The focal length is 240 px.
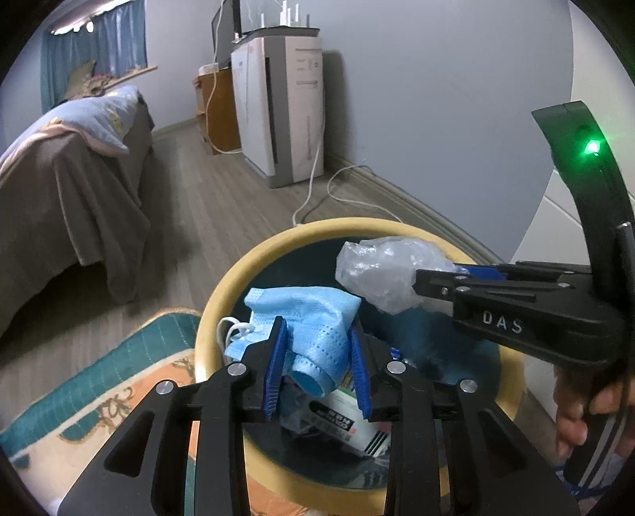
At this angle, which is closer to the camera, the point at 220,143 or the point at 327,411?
the point at 327,411

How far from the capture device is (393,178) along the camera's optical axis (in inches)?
27.88

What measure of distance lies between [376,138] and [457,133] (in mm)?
293

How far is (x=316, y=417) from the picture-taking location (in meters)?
0.276

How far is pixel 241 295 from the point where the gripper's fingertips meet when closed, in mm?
92

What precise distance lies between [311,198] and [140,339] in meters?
0.713

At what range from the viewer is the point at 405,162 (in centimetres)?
63.8

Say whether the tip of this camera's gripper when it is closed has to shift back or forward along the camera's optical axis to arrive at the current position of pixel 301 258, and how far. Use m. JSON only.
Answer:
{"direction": "forward", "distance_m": 0.115}

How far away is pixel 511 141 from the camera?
13.38 inches

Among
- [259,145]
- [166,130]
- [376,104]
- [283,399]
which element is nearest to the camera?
[283,399]

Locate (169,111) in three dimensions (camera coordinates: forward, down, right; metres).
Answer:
(2.023, -1.734, -1.706)

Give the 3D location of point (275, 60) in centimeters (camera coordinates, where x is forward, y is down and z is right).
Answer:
(56.1, -62.6, -13.4)

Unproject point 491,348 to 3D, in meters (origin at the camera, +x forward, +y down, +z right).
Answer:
(0.165, 0.076, 0.152)

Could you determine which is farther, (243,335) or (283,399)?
(283,399)

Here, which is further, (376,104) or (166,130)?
(166,130)

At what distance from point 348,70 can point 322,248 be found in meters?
0.731

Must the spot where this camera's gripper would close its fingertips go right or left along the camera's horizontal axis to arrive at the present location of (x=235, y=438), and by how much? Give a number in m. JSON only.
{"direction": "left", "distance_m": 0.020}

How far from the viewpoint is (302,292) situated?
0.409 ft

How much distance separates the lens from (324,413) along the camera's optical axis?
0.893ft

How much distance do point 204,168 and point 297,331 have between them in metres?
1.242

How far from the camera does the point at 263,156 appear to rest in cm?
82.2

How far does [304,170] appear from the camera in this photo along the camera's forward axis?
88.4 cm

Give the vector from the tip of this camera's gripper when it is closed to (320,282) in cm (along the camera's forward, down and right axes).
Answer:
(14.3, -1.2, 0.3)

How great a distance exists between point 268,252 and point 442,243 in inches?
6.81

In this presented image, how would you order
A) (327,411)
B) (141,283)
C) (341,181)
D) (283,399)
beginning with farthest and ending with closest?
1. (341,181)
2. (141,283)
3. (283,399)
4. (327,411)

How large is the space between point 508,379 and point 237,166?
1.207 m

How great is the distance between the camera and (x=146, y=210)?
81.6 cm
